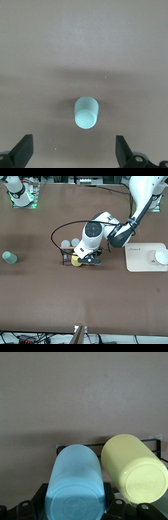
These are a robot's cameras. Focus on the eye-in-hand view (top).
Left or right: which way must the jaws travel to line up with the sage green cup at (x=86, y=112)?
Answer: right
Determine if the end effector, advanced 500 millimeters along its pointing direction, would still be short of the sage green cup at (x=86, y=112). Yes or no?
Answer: no
